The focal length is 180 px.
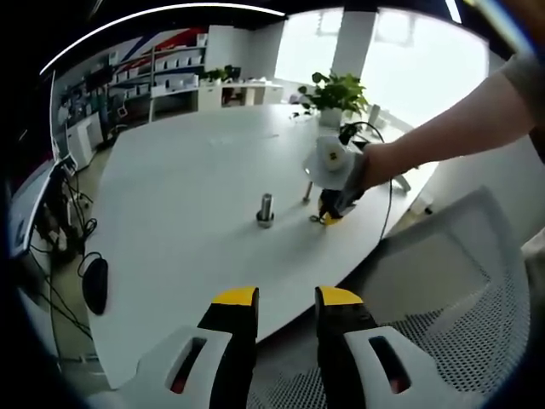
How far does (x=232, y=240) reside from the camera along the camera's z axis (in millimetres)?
316

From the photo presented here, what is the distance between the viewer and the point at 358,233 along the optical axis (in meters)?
0.376

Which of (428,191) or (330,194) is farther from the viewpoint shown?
(428,191)

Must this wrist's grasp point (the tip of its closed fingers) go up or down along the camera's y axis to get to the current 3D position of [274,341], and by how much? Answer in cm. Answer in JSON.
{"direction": "down", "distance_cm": 14.2}

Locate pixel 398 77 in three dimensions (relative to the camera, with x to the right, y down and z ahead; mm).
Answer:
(1655, -1882, 1697)

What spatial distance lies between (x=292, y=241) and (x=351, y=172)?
0.168m

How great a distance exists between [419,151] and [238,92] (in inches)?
161.98

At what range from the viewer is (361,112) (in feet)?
3.126

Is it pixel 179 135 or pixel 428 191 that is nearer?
pixel 179 135

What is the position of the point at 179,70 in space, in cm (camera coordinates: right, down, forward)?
(-275.2, -360.1, 306.3)

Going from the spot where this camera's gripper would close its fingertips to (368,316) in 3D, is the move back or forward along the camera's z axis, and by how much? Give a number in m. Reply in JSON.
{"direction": "back", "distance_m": 0.055}

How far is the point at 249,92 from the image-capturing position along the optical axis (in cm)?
299.3

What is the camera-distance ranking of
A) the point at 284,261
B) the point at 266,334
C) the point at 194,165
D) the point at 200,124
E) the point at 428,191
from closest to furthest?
the point at 266,334, the point at 284,261, the point at 194,165, the point at 200,124, the point at 428,191

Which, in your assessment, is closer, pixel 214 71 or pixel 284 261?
pixel 284 261

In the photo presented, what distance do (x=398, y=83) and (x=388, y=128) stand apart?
1142mm

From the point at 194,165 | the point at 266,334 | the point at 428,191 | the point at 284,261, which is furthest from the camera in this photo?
the point at 428,191

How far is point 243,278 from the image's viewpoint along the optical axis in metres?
0.267

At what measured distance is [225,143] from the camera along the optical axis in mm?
605

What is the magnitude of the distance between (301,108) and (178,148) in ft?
3.492

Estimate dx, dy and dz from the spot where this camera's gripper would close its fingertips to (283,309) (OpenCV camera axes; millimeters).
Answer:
(0, 100, 114)

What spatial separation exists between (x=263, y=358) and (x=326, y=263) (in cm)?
19.5

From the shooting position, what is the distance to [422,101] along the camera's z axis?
163.2cm

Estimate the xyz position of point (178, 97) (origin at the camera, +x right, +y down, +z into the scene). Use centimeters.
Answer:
(-280.9, -292.5, 350.1)

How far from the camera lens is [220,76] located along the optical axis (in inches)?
96.32

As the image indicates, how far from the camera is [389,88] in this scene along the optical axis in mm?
1893

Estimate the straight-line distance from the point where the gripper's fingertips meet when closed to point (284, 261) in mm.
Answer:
183

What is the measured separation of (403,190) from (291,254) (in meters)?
0.519
